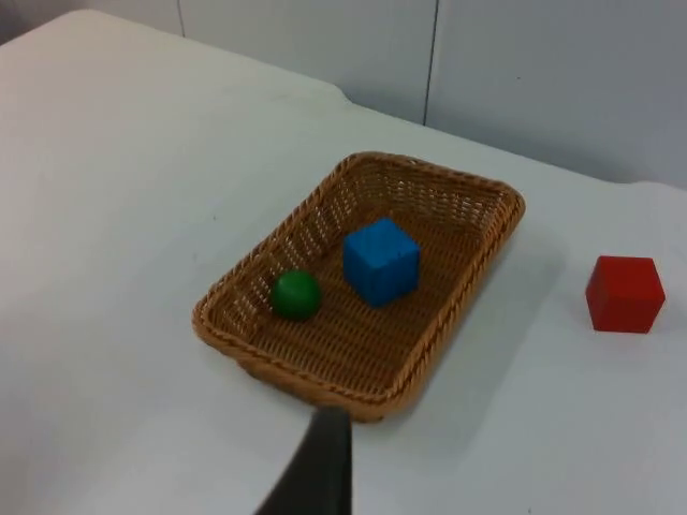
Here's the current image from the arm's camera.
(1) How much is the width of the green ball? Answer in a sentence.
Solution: The green ball has a width of 4 cm.
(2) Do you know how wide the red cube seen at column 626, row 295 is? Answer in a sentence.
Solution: A grasp on the red cube seen at column 626, row 295 requires a jaw opening of about 7 cm.
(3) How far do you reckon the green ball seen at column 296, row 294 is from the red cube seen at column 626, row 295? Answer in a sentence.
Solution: Taking depth into account, the green ball seen at column 296, row 294 and the red cube seen at column 626, row 295 are 28 cm apart.
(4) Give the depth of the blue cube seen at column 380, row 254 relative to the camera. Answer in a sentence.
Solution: The distance from the camera to the blue cube seen at column 380, row 254 comes out to 56 cm.
